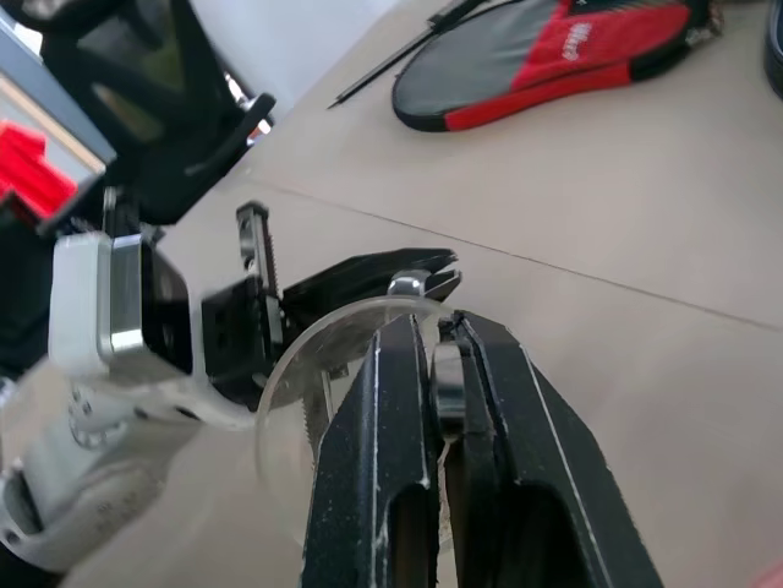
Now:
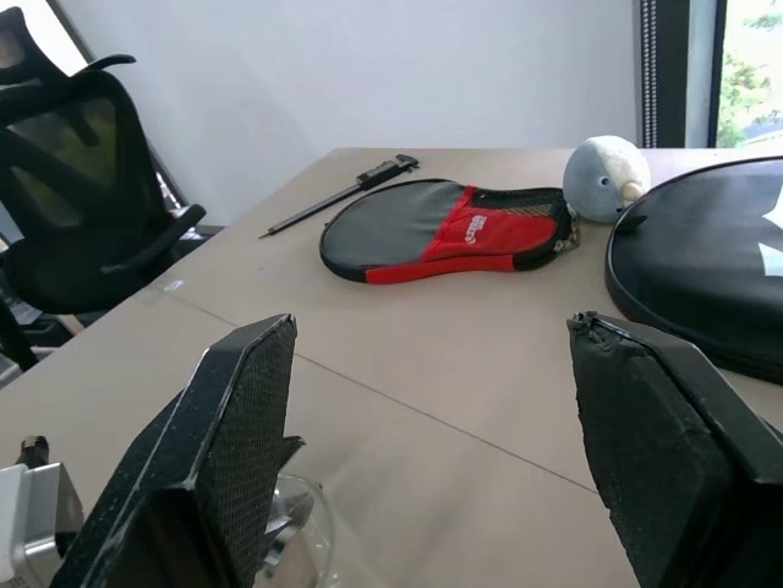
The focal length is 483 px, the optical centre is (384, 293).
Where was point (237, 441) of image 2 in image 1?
on the gripper
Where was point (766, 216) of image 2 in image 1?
out of view
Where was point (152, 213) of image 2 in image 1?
[224, 111]
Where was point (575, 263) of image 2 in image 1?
[719, 57]
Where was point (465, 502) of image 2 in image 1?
[582, 346]
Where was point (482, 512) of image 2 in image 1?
[604, 355]
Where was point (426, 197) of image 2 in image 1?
[511, 20]
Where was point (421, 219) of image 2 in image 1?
[507, 46]
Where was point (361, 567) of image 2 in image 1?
hidden
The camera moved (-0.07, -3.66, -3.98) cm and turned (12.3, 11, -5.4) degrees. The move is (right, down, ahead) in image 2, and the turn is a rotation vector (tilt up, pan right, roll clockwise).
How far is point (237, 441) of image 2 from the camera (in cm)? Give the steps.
Match in image 1: it moves with the camera, so can't triangulate
Depth by eye ≈ 6.6 cm
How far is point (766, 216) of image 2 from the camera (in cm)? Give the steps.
Match in image 1: out of view, so can't triangulate
Depth by eye ≈ 33.2 cm
